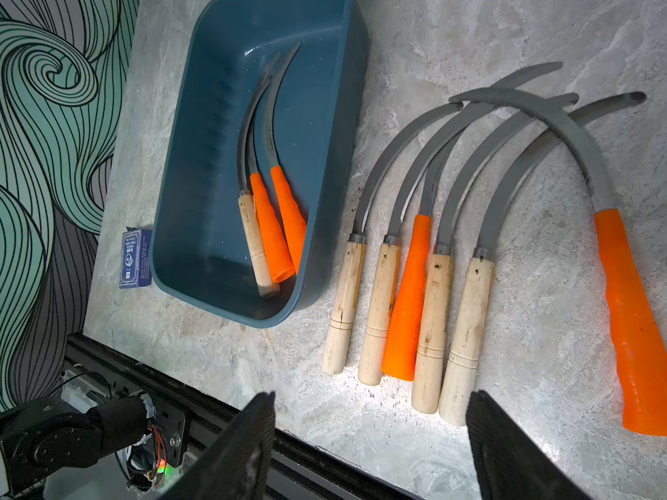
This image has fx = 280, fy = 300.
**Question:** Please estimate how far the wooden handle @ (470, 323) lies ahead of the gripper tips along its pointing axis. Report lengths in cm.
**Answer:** 12 centimeters

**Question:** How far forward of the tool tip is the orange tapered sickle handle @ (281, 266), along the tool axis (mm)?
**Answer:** 210 millimeters

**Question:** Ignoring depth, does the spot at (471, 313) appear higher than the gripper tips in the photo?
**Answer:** Yes

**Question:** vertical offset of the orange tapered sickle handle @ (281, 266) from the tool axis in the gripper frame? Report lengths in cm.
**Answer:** Down 7 centimeters

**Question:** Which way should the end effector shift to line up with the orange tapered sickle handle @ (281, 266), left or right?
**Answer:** Left

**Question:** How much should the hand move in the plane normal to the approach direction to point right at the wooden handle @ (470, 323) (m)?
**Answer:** Right 0.08 meters / down 0.07 meters

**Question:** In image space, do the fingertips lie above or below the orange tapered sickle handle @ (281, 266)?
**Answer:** Below

